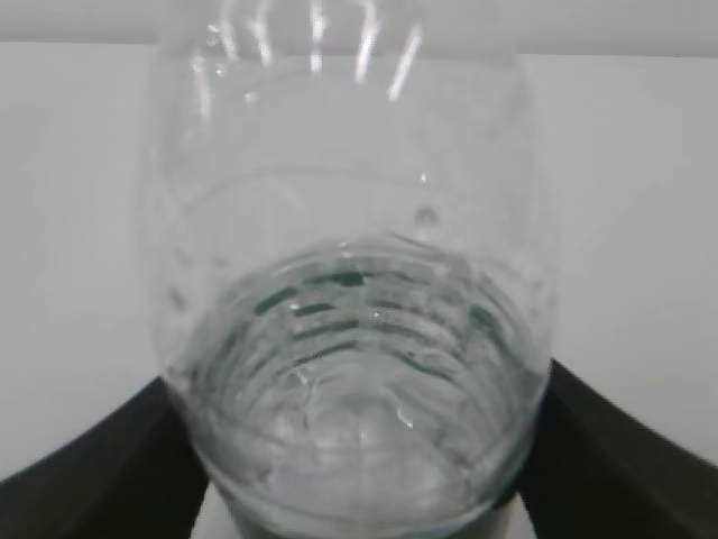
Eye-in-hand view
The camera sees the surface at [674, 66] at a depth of 36 centimetres.
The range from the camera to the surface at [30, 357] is 20 centimetres.
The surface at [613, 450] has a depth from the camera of 8 centimetres.
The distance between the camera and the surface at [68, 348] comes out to 21 centimetres.
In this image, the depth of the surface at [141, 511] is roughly 8 centimetres.
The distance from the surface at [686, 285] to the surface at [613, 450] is 17 centimetres.
